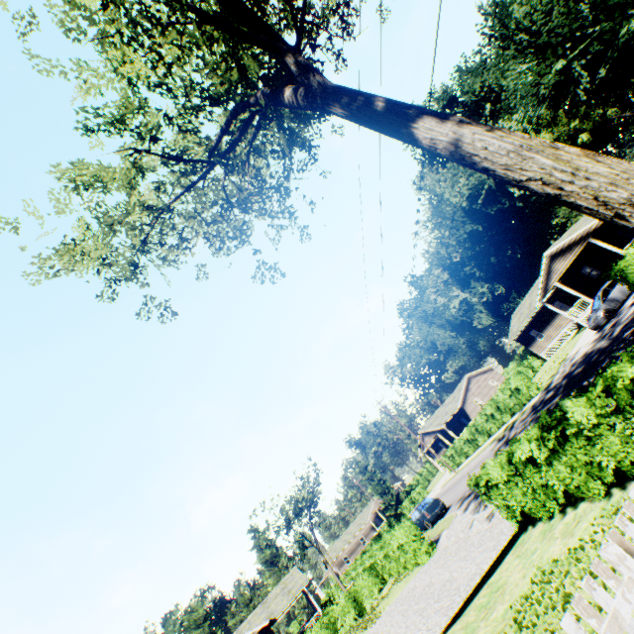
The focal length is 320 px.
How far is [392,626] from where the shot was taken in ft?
41.0

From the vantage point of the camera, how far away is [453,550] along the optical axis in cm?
1456

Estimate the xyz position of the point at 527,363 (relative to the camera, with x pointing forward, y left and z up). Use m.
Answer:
(41.22, -27.37, -5.99)

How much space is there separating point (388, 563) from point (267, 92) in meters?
27.0

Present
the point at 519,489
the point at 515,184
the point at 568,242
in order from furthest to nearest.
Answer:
the point at 568,242, the point at 519,489, the point at 515,184

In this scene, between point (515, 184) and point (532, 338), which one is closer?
point (515, 184)

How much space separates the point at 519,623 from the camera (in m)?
6.17

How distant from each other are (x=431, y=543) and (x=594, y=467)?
14.3m

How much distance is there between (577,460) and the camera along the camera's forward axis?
24.3 ft

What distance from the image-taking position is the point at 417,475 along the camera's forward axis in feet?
217

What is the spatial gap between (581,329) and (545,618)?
1443 inches

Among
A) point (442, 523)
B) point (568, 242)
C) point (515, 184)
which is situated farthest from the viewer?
point (568, 242)

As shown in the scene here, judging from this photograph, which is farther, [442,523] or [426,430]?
[426,430]

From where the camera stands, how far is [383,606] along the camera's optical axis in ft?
54.7

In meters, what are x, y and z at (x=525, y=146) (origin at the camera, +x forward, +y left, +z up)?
(3.81, -2.51, 2.06)

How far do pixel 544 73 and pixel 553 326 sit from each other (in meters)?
31.3

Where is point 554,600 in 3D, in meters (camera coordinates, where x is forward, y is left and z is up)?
(6.00, -4.49, -5.37)

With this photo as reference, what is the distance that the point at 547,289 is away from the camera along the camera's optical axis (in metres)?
31.7

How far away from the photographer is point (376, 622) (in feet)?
50.3

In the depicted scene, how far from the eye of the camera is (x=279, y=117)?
10352 millimetres

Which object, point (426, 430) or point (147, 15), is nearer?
point (147, 15)

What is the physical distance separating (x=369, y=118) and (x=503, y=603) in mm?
10775

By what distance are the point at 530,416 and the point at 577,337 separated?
15.3 meters
